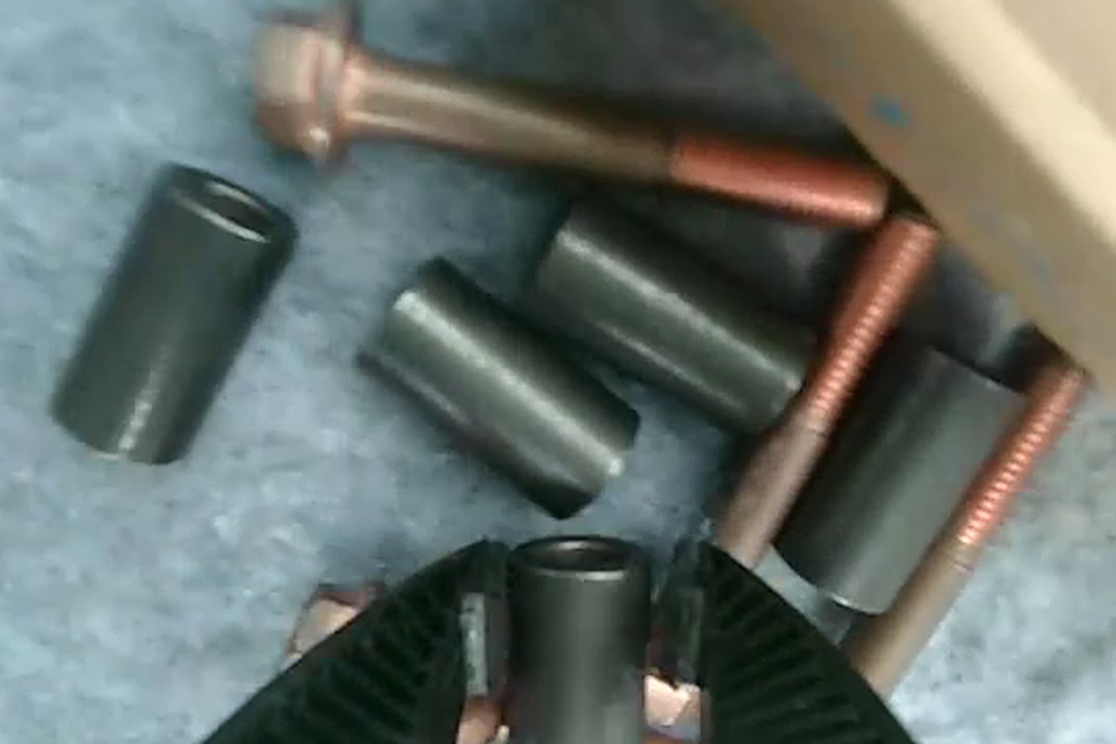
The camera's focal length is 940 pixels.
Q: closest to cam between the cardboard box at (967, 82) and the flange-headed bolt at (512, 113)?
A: Between the cardboard box at (967, 82) and the flange-headed bolt at (512, 113), the lens is nearest to the cardboard box.
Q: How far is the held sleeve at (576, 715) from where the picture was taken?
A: From the look of it, the held sleeve at (576, 715) is 112mm from the camera.
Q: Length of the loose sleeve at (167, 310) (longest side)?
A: At its longest, the loose sleeve at (167, 310) measures roughly 36mm.
